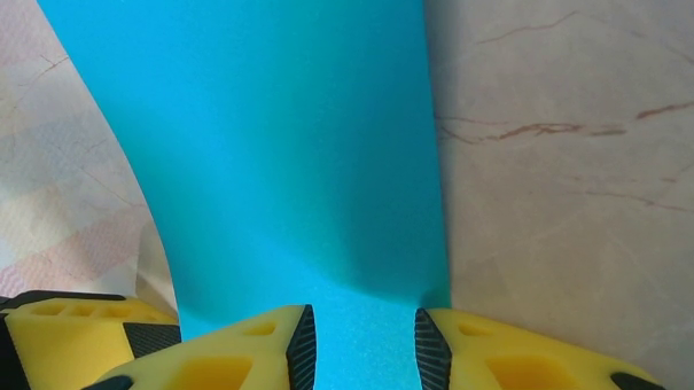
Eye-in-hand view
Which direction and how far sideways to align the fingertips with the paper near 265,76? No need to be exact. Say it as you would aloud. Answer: left by two centimetres
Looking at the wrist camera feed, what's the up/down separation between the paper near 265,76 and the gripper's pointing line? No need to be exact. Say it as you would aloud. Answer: up by five centimetres
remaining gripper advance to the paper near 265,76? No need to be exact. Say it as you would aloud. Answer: two centimetres
